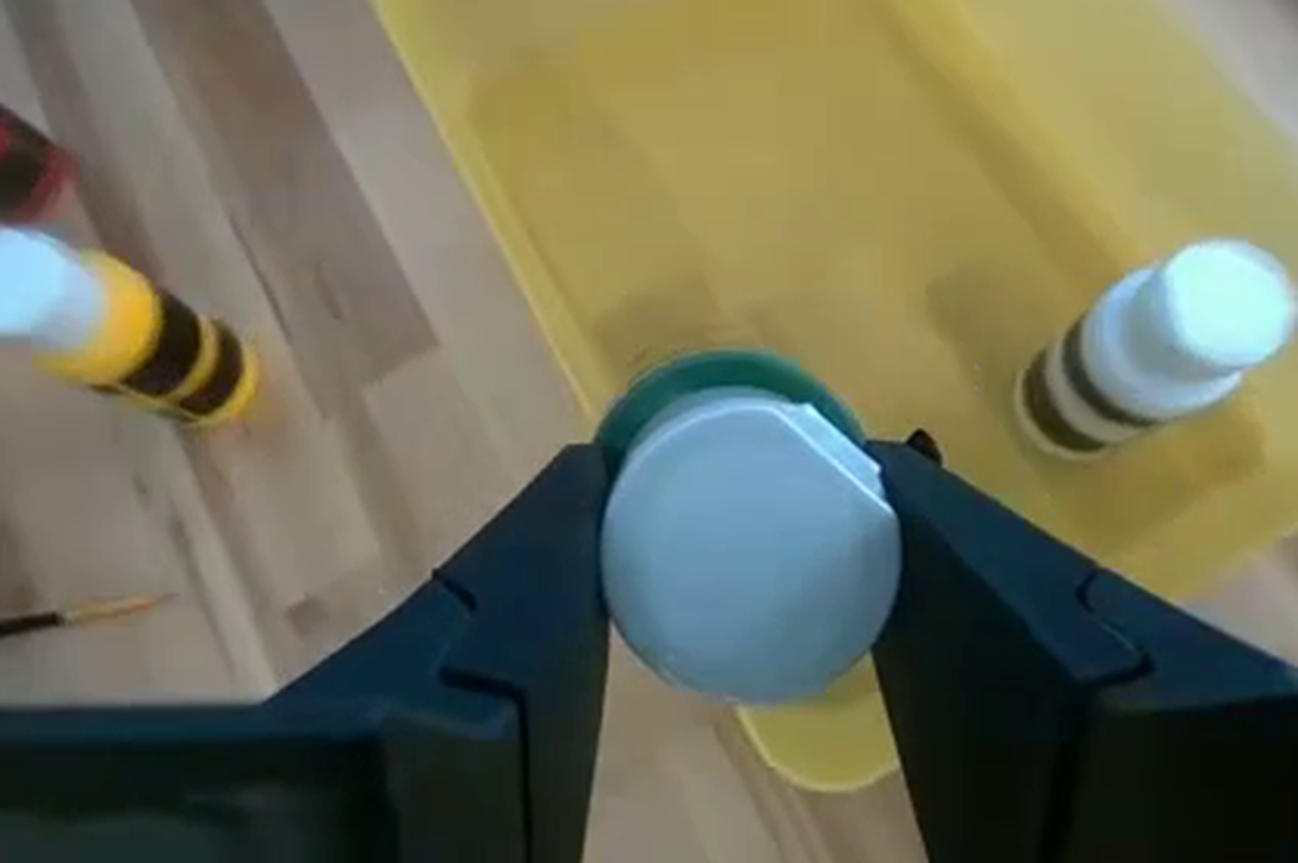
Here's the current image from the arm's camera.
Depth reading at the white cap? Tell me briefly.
About 8.9 cm from the camera.
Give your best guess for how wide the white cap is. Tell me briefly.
2.6 cm
